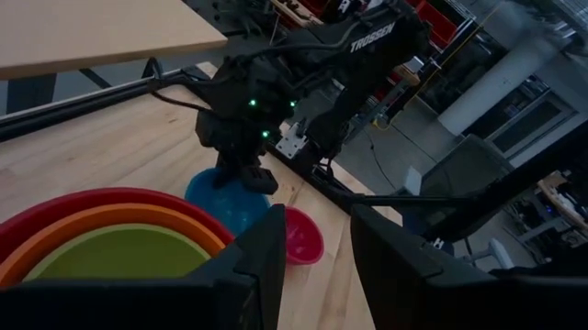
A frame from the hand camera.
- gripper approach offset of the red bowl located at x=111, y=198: 18.9 cm
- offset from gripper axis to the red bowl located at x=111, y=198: 20.8 cm left and 8.3 cm down
